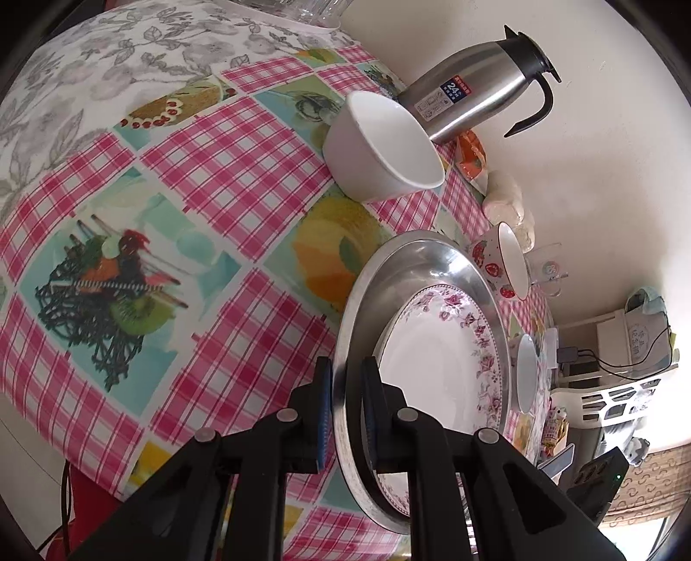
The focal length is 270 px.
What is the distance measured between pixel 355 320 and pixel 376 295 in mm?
34

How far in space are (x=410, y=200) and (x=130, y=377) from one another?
0.31m

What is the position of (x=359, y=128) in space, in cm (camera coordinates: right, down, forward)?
(1.1, -12.3, 16.6)

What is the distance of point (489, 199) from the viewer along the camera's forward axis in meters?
0.40

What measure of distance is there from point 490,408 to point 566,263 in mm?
628

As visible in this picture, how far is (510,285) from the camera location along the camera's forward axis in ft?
0.92

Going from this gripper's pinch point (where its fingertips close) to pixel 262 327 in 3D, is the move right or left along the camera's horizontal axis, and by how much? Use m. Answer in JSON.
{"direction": "left", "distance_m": 0.052}

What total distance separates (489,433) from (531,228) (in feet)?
1.65

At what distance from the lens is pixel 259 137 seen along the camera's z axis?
18.5 centimetres

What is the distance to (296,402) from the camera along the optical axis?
3.51 inches

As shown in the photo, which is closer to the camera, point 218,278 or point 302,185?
point 218,278

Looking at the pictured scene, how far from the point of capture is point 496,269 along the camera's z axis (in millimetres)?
287

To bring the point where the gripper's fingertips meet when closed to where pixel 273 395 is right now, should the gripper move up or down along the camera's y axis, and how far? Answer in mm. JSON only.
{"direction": "down", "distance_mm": 27}

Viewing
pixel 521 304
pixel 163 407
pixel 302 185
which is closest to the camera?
pixel 163 407

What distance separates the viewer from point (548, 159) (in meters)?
0.40

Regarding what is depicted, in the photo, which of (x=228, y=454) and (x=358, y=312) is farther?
(x=358, y=312)

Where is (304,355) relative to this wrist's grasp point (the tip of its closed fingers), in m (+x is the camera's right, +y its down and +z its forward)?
(-0.027, 0.004, 0.043)

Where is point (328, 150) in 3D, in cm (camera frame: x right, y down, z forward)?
(-1.4, -12.9, 20.8)

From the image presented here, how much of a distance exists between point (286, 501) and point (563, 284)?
867 millimetres

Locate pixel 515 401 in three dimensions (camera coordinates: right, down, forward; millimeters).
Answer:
(213, 129, 261)

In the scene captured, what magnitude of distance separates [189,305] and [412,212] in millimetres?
246

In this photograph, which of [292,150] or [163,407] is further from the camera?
[292,150]

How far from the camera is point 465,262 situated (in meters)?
0.21

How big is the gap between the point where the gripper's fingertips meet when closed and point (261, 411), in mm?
63

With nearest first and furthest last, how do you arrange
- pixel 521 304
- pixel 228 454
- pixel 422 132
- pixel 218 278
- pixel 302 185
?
1. pixel 228 454
2. pixel 218 278
3. pixel 302 185
4. pixel 422 132
5. pixel 521 304

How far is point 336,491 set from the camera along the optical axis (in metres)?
0.16

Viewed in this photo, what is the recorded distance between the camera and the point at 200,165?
0.15 meters
